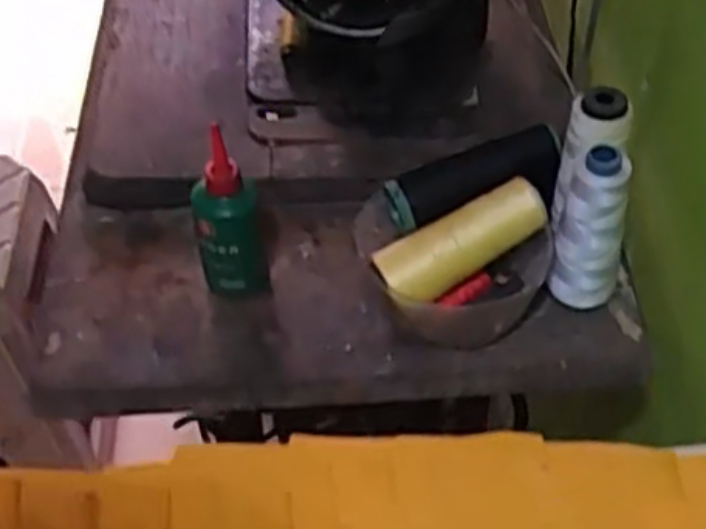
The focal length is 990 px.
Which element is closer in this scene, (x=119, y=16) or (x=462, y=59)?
(x=462, y=59)

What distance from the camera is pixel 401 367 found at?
62.6 centimetres

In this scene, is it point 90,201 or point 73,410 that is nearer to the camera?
point 73,410

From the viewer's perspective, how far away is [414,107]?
2.635 feet

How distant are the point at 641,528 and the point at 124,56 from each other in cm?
57.1

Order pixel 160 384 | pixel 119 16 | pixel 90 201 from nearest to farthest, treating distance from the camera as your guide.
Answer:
pixel 160 384, pixel 90 201, pixel 119 16

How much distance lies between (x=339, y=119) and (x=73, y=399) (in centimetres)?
30.4

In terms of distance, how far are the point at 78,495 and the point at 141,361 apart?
11.6 centimetres

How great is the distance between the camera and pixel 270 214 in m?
0.75

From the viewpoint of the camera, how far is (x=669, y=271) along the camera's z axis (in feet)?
2.54

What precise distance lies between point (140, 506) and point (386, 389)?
16.9 cm

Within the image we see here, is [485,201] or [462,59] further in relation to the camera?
[462,59]

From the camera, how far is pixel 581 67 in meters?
0.86

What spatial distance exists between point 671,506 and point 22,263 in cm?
93.4

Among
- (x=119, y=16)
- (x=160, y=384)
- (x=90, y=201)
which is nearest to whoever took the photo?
(x=160, y=384)

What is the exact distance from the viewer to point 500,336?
63.7 centimetres

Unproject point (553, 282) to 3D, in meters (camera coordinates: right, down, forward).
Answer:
(0.135, 0.012, 0.659)

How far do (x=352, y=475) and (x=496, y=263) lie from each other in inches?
7.05

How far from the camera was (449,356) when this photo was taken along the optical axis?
0.63 metres

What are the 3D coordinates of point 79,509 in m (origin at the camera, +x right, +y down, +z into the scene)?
(-0.141, 0.129, 0.533)

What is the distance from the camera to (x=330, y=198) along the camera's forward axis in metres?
0.74

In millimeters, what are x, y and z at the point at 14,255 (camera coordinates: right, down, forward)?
(-397, -6, 1260)

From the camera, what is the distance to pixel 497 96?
79.4 cm
